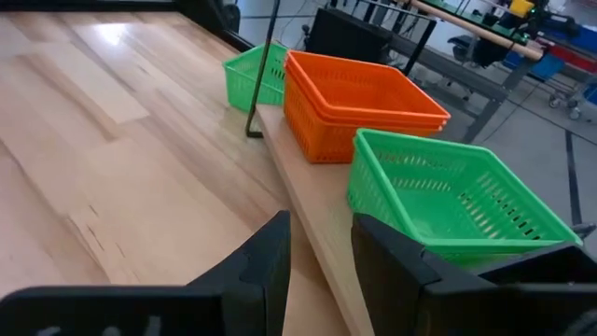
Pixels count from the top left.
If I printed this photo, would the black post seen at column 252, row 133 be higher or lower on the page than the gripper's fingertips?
The black post seen at column 252, row 133 is higher in the photo.
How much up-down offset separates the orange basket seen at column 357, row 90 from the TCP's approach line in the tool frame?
Shift 1.6 cm up to line up.
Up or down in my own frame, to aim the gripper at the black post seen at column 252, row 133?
The gripper should go down.
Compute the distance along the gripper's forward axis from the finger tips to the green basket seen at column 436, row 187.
That'd be 19.0 cm.
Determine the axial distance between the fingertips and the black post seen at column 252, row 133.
It's 28.3 cm.
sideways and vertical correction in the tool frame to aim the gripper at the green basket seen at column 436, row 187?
You'd move 13.3 cm right and 7.1 cm down.
